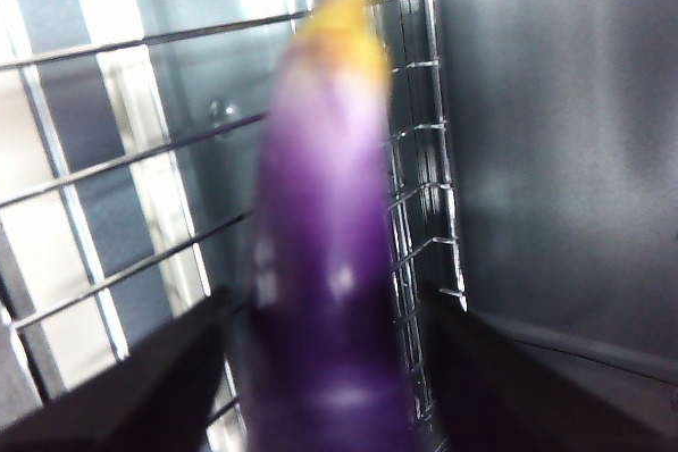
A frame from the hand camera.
### Is the eggplant within a radius of 2 in around the gripper fingertips? Write 1 for yes and 0 for no.
1

